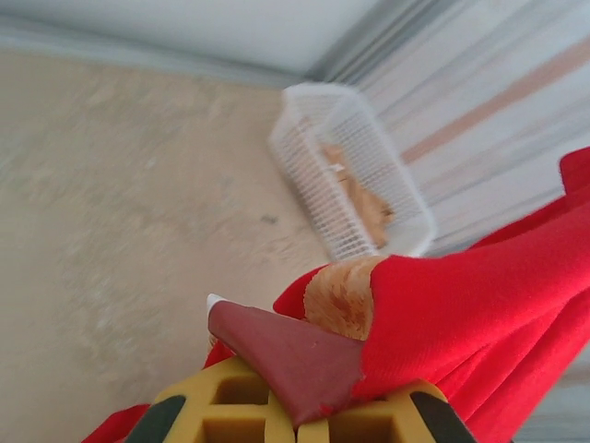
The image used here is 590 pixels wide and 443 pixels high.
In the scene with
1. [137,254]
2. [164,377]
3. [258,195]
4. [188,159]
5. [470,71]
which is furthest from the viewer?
[470,71]

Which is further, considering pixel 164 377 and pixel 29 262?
pixel 164 377

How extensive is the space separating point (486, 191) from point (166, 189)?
2.006ft

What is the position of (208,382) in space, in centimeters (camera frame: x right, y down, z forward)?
(-1.6, 3.1, 6.8)

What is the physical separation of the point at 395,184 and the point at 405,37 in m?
0.320

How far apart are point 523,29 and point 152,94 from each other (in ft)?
2.137

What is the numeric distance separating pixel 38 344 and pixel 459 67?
2.643ft

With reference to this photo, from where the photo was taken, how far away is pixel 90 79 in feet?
1.519

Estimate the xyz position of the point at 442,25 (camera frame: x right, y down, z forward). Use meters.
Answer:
(0.307, -0.392, 0.721)

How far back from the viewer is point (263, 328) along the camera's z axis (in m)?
0.084

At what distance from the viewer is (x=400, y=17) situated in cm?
76.2

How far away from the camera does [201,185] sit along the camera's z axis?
1.680 ft

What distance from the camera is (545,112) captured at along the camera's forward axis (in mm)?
640

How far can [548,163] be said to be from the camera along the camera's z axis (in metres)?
0.650

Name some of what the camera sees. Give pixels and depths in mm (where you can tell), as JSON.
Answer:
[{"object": "red cloth", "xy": [479, 314], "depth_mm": 68}, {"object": "basket", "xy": [313, 138]}]

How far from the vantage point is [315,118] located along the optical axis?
29.05 inches

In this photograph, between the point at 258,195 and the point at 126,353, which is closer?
the point at 126,353

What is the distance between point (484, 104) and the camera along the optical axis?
0.699 metres
